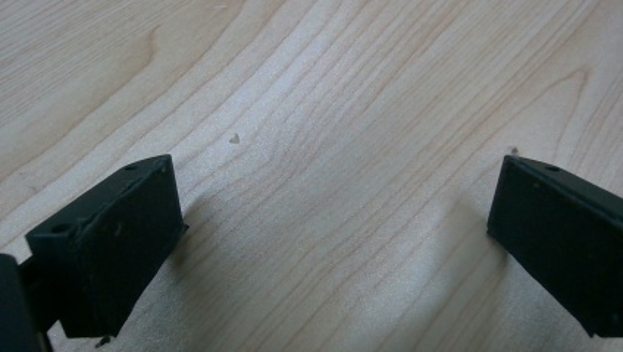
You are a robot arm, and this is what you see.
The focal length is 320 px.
From the camera's point of view, is point 27,82 more than 200 mm away?
no
Range to point 149,112?
approximately 111 mm
I'm trying to tell which is farther from the camera, point 394,319 or point 600,107.
point 600,107
What depth would a depth sensor at the camera report for point 520,151?
approximately 105 mm
